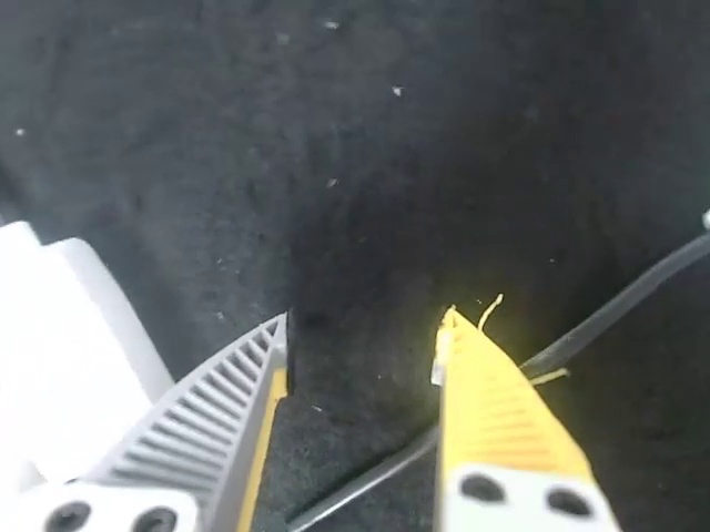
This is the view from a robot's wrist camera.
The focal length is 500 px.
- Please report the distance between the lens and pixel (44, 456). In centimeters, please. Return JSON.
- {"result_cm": 12.3}
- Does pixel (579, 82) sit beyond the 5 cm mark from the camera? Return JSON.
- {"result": true}
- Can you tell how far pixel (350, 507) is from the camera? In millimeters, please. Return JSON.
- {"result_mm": 141}
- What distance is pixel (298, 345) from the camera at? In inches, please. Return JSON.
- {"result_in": 5.1}
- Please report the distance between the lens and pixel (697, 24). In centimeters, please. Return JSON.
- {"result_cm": 11.0}
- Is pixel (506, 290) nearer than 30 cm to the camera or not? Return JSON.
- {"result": true}
